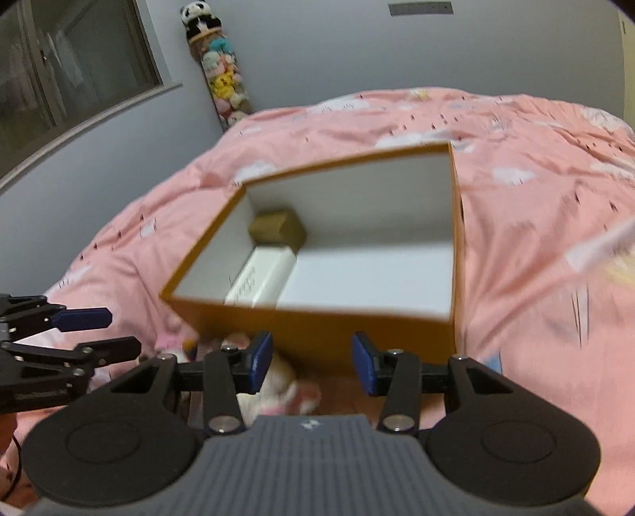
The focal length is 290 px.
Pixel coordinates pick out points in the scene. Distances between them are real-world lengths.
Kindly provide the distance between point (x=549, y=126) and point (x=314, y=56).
168.7 cm

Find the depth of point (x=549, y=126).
60.6 cm

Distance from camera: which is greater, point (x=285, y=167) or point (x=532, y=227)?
Point (x=285, y=167)

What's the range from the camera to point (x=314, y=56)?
171.0 cm

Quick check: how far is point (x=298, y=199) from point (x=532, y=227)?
30.3 cm

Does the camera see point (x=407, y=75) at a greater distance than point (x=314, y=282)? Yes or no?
Yes

